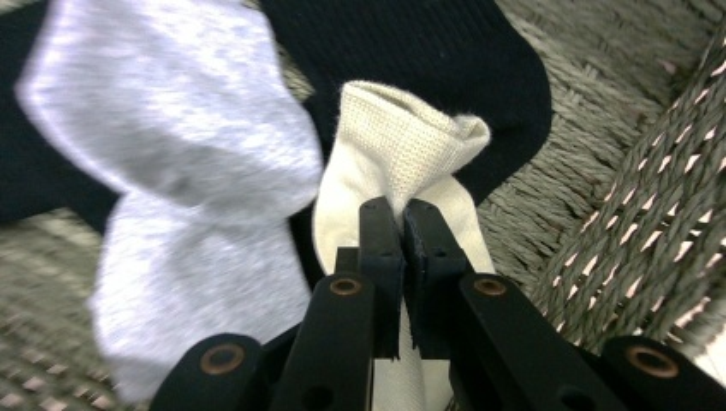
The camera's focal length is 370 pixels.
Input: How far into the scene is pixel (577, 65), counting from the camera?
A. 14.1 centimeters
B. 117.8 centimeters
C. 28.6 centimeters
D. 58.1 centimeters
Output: A. 14.1 centimeters
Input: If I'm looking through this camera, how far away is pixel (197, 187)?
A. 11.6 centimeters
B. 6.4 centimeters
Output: A. 11.6 centimeters
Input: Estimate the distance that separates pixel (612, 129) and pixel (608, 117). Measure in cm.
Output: 0.5 centimeters
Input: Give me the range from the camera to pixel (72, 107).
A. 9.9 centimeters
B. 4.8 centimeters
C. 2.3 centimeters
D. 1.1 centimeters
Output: A. 9.9 centimeters
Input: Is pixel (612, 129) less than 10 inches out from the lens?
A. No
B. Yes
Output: B. Yes
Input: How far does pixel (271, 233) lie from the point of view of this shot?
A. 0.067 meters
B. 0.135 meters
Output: B. 0.135 meters
